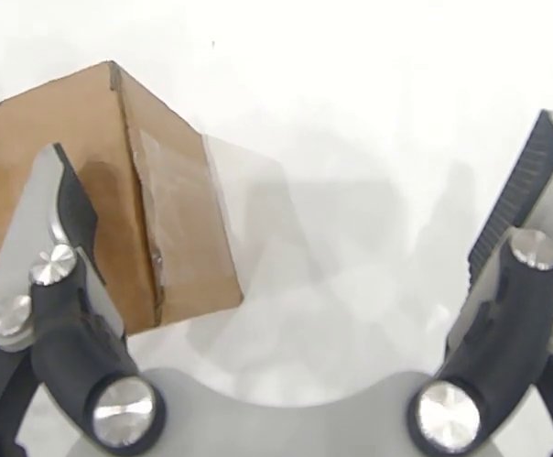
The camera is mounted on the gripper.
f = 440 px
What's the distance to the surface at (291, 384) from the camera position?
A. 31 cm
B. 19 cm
B
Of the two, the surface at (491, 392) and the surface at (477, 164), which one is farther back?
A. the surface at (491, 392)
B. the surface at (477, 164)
B
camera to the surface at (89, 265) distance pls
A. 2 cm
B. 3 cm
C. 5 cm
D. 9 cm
D
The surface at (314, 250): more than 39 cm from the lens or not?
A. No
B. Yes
A
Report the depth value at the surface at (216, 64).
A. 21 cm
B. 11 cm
A
